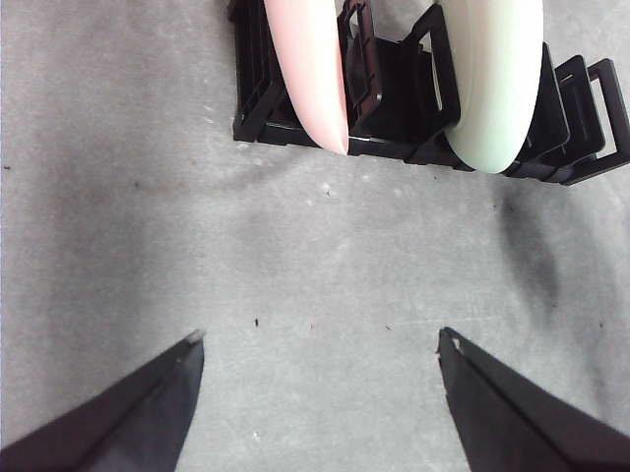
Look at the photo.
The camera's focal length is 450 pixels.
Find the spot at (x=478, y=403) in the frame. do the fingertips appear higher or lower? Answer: higher
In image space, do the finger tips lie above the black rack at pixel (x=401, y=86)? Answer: no
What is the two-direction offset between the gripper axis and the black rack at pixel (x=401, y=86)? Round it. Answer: right by 7 centimeters, then up by 6 centimeters
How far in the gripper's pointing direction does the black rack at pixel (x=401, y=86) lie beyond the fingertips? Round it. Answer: 33 centimeters
